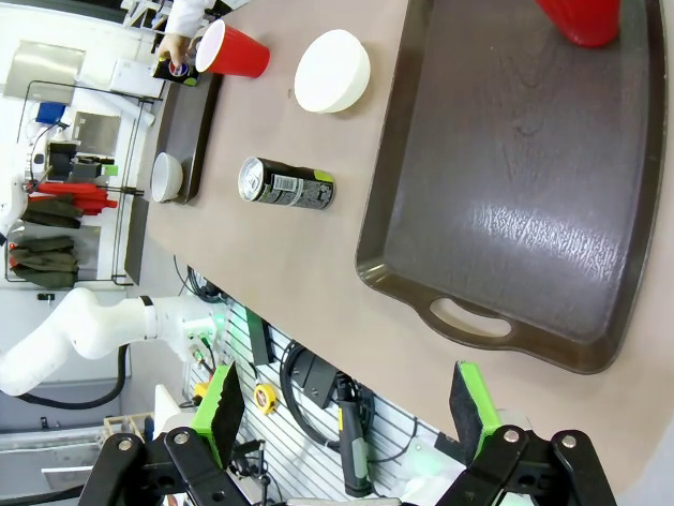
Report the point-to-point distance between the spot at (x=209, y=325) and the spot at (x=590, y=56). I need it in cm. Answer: The distance of the spot at (x=209, y=325) from the spot at (x=590, y=56) is about 98.4 cm.
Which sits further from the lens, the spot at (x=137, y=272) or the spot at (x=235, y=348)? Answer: Between the spot at (x=137, y=272) and the spot at (x=235, y=348), the one that lies farther from the camera is the spot at (x=137, y=272).
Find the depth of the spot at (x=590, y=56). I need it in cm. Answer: Seen from the camera, the spot at (x=590, y=56) lies at a depth of 26.7 cm.
